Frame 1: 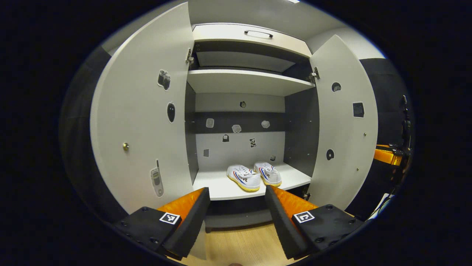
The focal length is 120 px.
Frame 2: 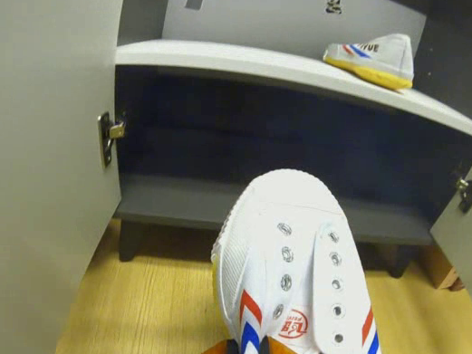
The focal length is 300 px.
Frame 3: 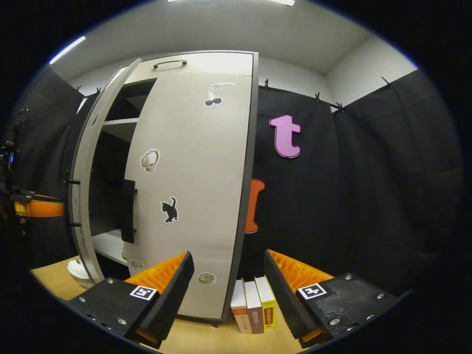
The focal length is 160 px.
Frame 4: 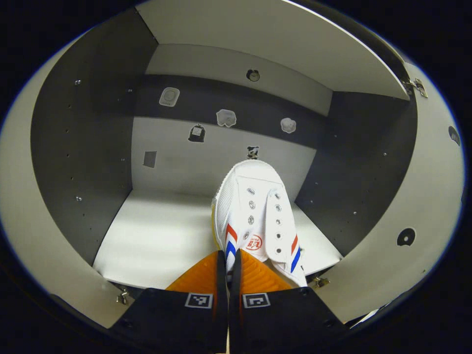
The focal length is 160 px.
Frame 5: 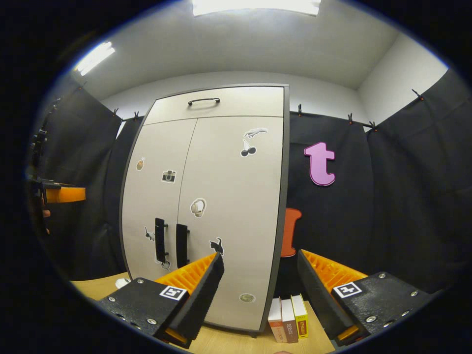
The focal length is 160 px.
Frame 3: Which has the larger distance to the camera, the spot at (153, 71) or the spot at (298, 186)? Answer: The spot at (298, 186)
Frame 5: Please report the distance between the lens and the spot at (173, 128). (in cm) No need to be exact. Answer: Around 46 cm
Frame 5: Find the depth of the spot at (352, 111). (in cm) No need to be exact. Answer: Around 108 cm
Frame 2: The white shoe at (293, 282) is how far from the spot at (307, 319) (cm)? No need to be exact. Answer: Around 3 cm
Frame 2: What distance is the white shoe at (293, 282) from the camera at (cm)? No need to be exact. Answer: Around 15 cm
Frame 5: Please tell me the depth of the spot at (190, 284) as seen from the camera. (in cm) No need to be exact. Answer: Around 8 cm
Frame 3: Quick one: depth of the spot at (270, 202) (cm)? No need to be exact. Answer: Around 65 cm
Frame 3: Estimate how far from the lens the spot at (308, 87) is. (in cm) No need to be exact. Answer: Around 117 cm
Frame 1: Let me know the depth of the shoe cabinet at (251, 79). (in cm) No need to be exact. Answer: Around 41 cm
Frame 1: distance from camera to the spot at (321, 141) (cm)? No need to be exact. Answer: Around 37 cm
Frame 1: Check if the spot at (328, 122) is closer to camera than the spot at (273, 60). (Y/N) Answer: Y
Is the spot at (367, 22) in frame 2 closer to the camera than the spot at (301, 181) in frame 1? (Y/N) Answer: Y
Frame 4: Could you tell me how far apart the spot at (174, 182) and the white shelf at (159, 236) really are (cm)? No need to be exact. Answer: Around 17 cm
